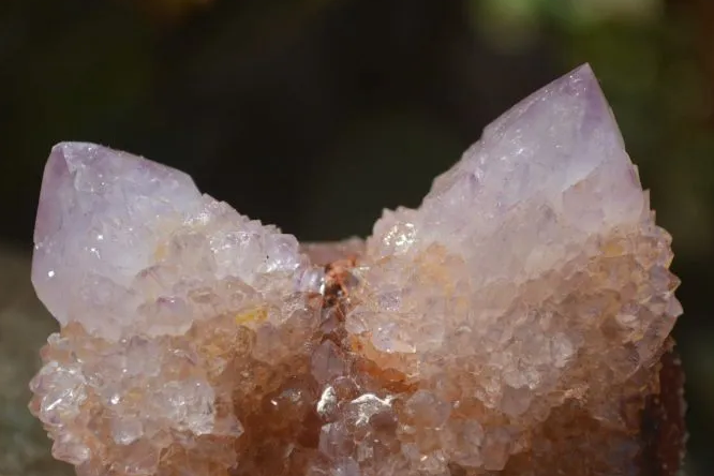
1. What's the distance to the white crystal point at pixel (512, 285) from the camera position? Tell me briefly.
That's 21 cm.
